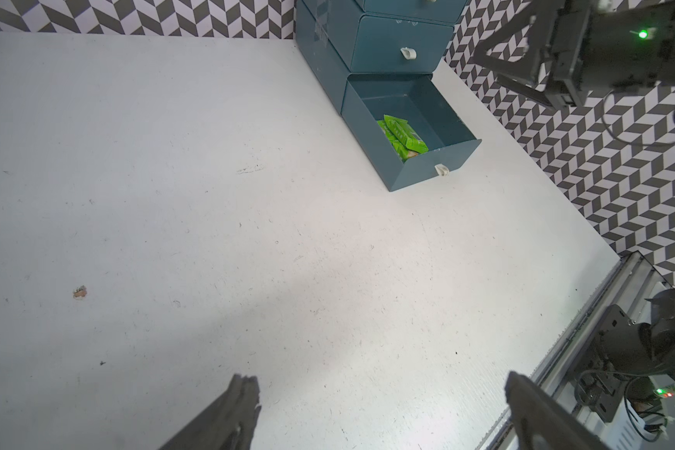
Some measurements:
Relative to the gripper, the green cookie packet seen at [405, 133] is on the right.
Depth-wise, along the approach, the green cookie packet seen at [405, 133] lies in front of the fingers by 423 millimeters.
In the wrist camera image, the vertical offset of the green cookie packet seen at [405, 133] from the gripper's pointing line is 28 millimeters up.
